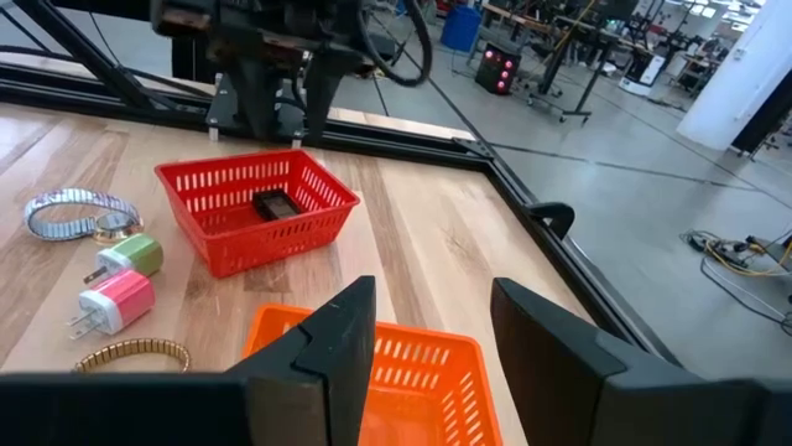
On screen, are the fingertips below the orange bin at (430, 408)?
No
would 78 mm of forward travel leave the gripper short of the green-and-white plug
Yes
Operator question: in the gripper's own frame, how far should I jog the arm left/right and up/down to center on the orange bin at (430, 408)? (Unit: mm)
13 mm to the right; 172 mm down
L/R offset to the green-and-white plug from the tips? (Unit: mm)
211 mm to the left
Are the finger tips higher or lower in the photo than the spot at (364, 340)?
Higher
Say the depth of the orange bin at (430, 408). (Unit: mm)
About 292 mm
